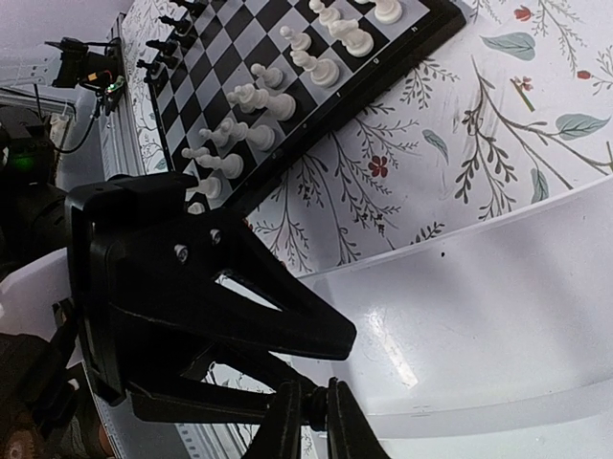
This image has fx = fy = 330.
By what amount is point (74, 173) deeper than point (495, 79)?
(A) 49 cm
(B) 26 cm
A
By what amount is point (61, 99) deeper than point (392, 375)?
(A) 92 cm
(B) 48 cm
B
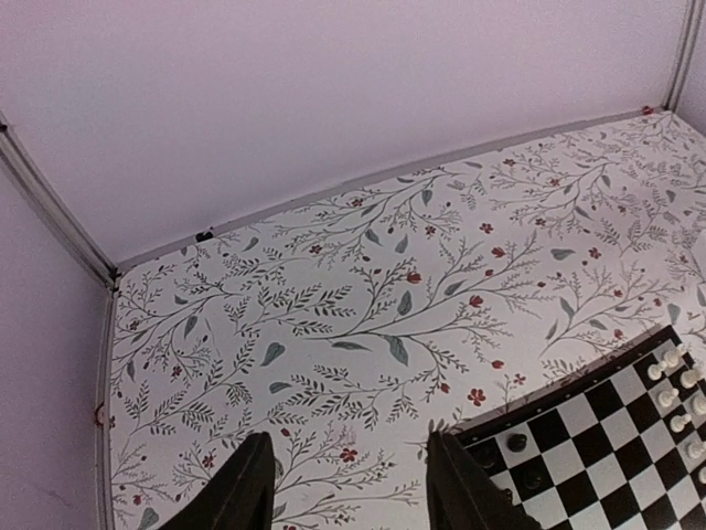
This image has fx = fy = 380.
By what amount is point (559, 240) deeper than point (243, 457)?
(A) 69 cm
(B) 141 cm
(C) 33 cm
C
By what amount is point (117, 372) deeper than point (523, 501)?
(A) 7 cm
(B) 15 cm
(C) 32 cm
(D) 3 cm
B
